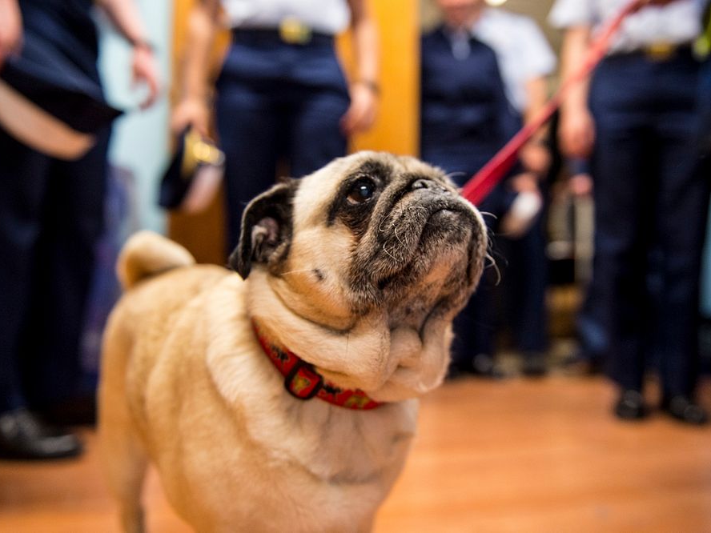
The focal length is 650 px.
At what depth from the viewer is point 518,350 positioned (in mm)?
4231

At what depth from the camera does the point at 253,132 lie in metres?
2.19

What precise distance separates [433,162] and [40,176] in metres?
2.05

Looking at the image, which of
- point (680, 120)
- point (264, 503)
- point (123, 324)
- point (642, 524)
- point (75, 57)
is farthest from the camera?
point (680, 120)

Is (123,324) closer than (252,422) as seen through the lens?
No

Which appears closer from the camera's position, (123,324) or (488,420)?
(123,324)

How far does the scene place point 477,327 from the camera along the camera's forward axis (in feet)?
12.6

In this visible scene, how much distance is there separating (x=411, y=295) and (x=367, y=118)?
4.21ft

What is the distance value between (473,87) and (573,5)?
2.99 feet

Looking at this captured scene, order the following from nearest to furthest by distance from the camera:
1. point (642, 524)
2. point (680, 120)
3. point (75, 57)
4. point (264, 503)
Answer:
point (264, 503) < point (642, 524) < point (75, 57) < point (680, 120)

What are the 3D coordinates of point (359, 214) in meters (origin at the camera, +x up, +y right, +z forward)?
(0.09, 0.01, 1.08)

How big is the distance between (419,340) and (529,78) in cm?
371

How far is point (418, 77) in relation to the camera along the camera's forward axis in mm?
3709

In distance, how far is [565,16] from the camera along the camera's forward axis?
9.49 ft

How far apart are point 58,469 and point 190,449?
54.3 inches

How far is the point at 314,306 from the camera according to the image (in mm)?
1067

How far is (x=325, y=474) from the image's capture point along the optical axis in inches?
41.3

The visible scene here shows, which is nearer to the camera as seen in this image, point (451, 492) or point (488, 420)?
point (451, 492)

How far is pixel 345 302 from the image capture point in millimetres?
1041

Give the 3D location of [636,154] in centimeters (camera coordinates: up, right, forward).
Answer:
(47, 116, 266)

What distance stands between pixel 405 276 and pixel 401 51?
273 cm

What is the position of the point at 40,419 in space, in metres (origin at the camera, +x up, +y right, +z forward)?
(-0.58, -1.19, 2.48)

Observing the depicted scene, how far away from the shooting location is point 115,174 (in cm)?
305
